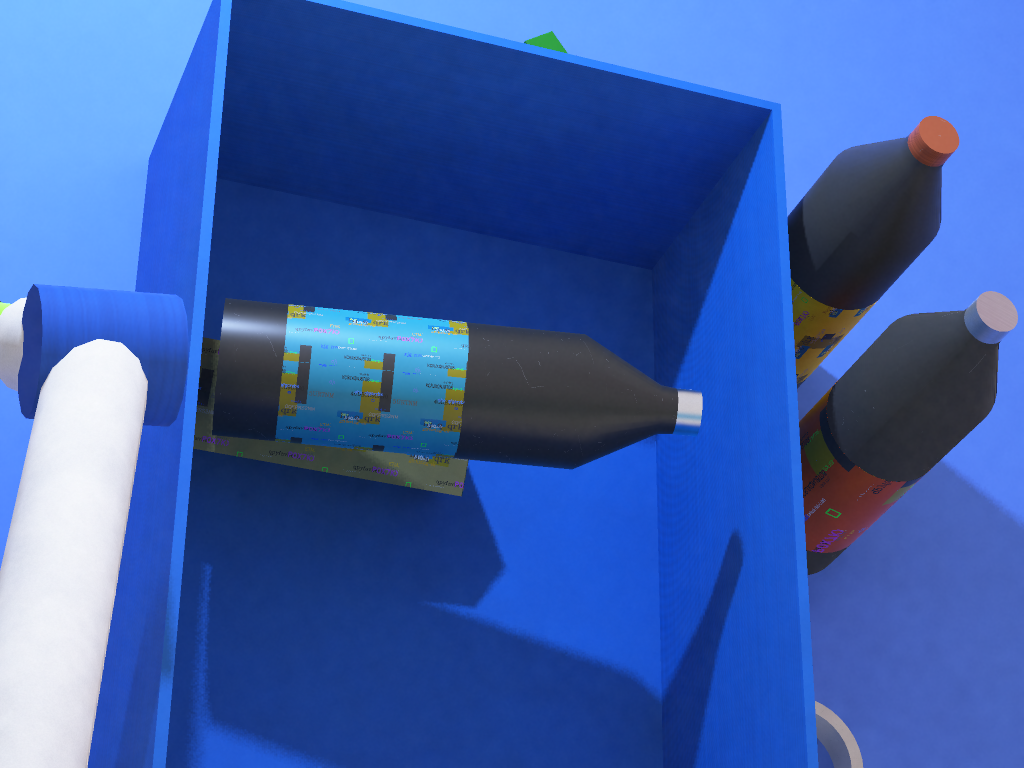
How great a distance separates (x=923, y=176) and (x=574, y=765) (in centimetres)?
46.0

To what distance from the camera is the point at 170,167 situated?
1682 millimetres

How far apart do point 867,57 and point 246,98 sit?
0.620 m

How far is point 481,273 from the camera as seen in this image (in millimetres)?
1843

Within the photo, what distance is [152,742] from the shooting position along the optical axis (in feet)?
4.418

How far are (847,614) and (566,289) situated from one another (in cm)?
31.9

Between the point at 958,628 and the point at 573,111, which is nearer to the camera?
the point at 573,111

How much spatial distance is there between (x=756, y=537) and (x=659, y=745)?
182 millimetres

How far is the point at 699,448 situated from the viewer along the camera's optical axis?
1.738 metres

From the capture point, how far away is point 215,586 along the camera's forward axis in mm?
1642

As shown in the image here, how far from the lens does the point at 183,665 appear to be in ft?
5.271

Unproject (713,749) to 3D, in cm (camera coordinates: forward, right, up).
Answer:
(161.6, 13.2, -23.9)

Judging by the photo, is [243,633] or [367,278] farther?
[367,278]

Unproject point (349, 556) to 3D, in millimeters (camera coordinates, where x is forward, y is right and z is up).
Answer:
(1688, -111, -118)

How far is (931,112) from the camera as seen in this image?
82.35 inches

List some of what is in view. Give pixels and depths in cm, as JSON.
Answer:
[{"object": "bottle", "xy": [862, 233], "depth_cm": 167.6}]

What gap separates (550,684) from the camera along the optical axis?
169.4 centimetres
